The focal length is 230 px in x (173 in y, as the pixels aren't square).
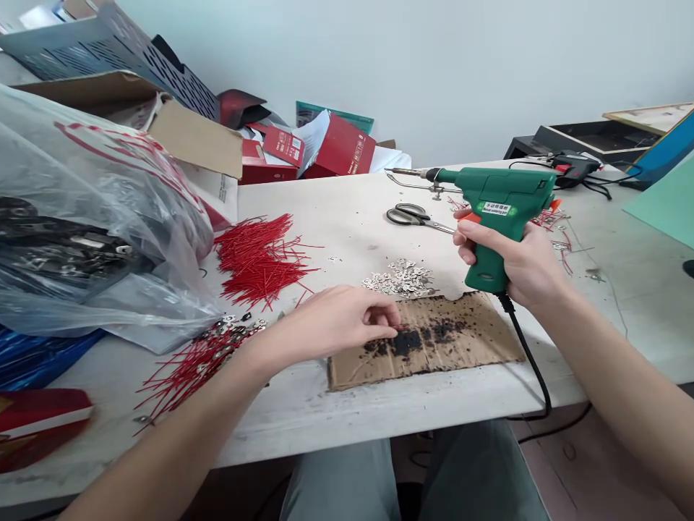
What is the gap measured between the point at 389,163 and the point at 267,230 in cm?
85.1

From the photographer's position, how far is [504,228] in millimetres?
198

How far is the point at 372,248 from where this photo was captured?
0.373 metres

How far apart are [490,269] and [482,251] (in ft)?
0.085

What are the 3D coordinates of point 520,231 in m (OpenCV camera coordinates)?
(0.163, -0.037, 0.194)

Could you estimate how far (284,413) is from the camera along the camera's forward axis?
238 mm

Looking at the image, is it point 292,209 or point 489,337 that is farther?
point 292,209

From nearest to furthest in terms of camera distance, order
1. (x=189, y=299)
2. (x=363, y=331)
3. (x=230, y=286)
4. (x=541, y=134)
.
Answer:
(x=363, y=331), (x=189, y=299), (x=230, y=286), (x=541, y=134)

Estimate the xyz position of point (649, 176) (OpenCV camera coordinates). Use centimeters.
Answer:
(60.3, -22.5, 36.7)

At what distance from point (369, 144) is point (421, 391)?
1.161 m

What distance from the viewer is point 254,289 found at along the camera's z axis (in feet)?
1.145

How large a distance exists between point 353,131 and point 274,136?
1.024 feet

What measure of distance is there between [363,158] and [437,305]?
37.95 inches

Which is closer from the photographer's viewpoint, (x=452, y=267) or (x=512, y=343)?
(x=512, y=343)

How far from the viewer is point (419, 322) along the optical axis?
0.267 metres

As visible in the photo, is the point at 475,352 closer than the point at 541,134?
Yes

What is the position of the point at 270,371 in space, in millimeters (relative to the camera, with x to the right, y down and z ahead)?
(-55, 110, 185)

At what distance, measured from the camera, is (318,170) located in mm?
906

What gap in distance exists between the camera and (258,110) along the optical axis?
900 millimetres

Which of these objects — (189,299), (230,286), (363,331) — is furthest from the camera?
(230,286)

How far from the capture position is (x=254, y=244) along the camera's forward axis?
0.403 m

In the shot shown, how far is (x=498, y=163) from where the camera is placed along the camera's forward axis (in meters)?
0.483

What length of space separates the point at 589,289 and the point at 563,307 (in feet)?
0.563
